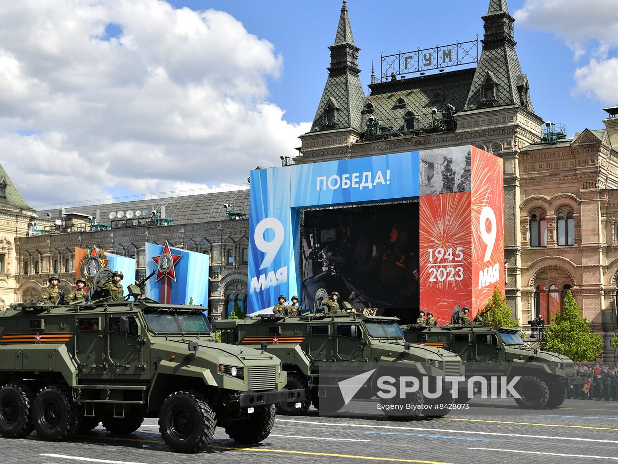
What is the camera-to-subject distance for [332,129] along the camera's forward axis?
5832cm

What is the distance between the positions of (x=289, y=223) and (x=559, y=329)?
1840 centimetres

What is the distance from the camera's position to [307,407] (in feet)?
69.2

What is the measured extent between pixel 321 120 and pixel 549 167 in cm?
1785

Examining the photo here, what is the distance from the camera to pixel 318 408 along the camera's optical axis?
21.3 m

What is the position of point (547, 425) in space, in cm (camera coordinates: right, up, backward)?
(567, -462, -1884)

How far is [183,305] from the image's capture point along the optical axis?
16.2 m

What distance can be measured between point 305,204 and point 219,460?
38.5 meters

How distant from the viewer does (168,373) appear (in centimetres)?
1458

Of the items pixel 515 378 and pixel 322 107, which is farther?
pixel 322 107

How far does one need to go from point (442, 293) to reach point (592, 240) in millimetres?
10367

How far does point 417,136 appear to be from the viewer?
54.7m

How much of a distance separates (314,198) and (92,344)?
35.6 meters

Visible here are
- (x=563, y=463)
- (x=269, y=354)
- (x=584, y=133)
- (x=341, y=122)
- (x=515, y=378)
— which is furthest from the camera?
(x=341, y=122)

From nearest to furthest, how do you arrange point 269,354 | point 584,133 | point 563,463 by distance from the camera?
point 563,463
point 269,354
point 584,133

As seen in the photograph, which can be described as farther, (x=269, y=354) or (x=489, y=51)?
(x=489, y=51)

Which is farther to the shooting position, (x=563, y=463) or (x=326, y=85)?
(x=326, y=85)

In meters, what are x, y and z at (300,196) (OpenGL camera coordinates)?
(-0.59, 2.29, -51.47)

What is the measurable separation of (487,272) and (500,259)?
8.06ft

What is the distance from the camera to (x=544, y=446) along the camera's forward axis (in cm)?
1497

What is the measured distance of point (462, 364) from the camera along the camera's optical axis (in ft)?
77.4

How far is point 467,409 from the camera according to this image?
76.5 ft

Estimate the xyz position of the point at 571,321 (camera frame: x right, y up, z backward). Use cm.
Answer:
(1418, -481, -4277)
